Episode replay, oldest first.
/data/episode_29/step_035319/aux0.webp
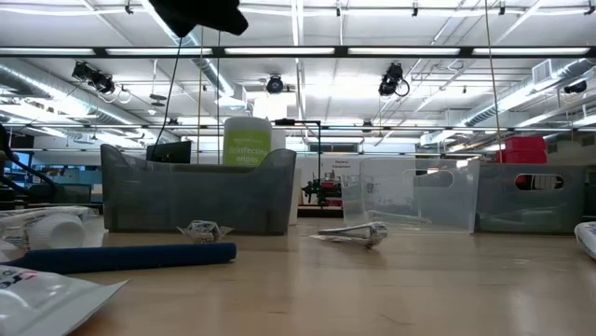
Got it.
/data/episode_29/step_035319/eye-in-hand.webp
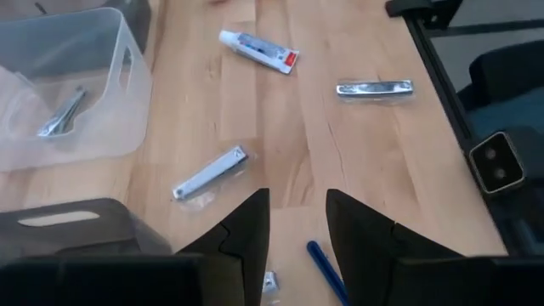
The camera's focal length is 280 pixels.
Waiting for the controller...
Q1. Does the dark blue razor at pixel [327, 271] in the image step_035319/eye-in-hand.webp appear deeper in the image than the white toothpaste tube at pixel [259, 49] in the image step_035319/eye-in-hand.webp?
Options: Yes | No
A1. No

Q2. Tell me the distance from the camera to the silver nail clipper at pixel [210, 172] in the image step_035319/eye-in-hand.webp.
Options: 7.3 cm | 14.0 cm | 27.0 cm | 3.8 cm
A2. 27.0 cm

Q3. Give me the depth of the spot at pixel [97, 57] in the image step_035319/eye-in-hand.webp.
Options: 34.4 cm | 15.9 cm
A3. 34.4 cm

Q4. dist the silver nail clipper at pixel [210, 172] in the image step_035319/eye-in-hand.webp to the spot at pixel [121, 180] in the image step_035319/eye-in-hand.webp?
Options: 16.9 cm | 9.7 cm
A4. 9.7 cm

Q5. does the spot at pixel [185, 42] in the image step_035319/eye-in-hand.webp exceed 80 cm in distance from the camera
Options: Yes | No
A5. No

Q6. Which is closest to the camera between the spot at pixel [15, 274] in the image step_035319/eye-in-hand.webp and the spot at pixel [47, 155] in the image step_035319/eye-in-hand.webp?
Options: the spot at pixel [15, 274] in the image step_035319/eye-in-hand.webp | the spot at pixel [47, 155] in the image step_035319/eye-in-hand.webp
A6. the spot at pixel [15, 274] in the image step_035319/eye-in-hand.webp

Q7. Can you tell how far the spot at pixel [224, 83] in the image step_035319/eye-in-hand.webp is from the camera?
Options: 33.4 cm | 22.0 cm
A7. 33.4 cm

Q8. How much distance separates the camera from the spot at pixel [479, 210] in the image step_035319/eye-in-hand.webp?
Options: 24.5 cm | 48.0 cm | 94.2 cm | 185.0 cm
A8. 24.5 cm

